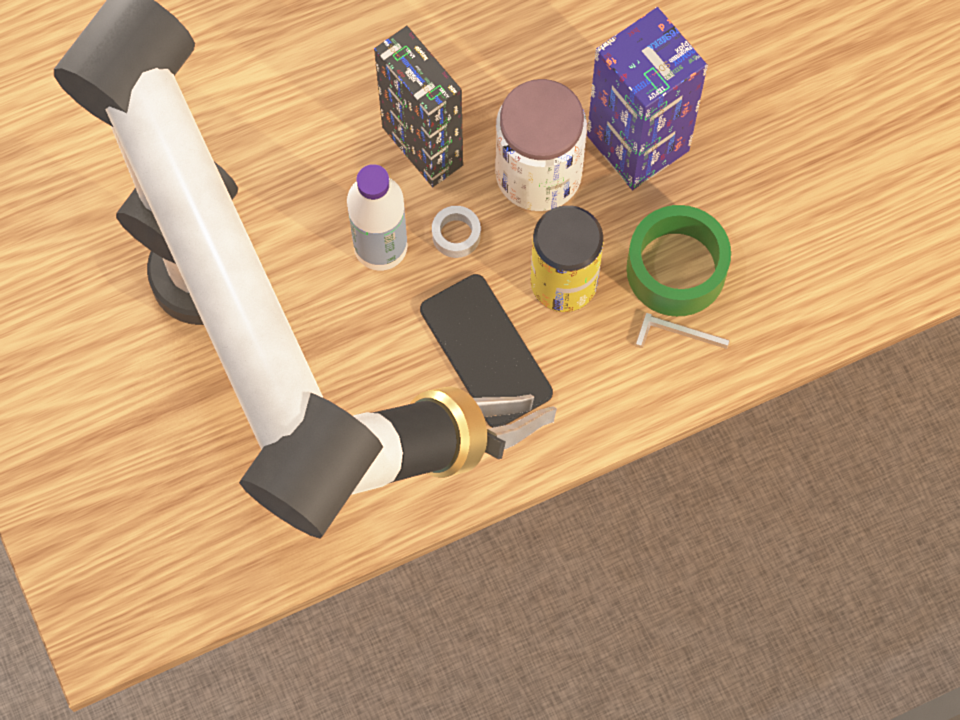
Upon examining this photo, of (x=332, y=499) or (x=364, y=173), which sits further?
(x=364, y=173)

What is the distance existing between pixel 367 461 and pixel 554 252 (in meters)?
0.455

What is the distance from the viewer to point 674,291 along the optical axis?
2177 millimetres

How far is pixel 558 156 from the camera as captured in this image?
213.8 centimetres

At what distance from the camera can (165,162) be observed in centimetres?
173.6

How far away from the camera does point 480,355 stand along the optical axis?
2.199 meters

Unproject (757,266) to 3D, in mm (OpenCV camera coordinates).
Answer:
(273, -92, 2236)

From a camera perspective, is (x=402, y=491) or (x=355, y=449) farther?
(x=402, y=491)

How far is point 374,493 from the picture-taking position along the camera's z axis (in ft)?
7.099

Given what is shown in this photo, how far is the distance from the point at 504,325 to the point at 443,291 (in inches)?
2.73

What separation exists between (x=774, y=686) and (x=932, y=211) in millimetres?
973

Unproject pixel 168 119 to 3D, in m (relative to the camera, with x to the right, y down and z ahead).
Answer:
(-0.239, -0.185, 1.744)

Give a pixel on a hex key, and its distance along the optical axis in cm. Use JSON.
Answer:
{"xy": [675, 329], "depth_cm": 220.7}

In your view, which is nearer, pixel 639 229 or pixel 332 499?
pixel 332 499

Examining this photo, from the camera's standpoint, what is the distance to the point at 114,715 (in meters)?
3.020

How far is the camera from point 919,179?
2266 millimetres

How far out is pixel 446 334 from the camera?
220.6cm

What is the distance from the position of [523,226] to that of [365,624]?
0.965m
